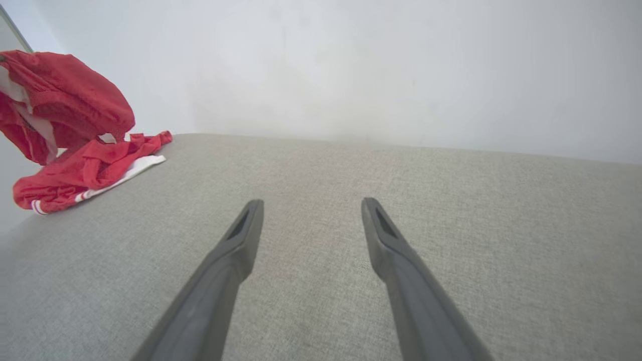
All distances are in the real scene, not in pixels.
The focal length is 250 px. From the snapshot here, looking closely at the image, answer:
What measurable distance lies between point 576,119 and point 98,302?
615 millimetres

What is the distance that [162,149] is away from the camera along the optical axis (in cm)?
46.0

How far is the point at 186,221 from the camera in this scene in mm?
259

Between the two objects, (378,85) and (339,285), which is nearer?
(339,285)

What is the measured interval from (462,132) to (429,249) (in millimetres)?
328

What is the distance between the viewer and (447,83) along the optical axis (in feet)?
1.269

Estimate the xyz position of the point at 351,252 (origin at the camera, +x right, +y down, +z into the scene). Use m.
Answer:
(0.024, 0.041, 0.193)

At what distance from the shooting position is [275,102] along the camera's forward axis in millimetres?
548

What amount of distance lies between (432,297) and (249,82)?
0.593 meters

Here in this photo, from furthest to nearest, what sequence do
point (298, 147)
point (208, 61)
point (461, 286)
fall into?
point (208, 61), point (298, 147), point (461, 286)

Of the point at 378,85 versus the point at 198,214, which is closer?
the point at 198,214

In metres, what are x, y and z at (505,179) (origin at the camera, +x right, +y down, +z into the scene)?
(0.179, -0.020, 0.233)

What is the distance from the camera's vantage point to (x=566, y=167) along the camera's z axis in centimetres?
23.7

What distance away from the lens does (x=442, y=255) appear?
0.582 feet

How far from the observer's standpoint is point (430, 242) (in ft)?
0.616

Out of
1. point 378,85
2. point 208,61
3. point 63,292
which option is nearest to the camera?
point 63,292

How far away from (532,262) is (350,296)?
0.126 m

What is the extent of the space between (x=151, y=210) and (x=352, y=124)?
38.0 centimetres

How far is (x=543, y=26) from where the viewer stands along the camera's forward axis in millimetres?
298

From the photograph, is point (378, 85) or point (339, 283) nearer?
point (339, 283)

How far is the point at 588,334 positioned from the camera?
0.408 ft

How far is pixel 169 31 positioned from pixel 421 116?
59.7 cm

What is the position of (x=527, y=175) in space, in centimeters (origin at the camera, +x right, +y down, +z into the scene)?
(20.4, -2.4, 23.5)
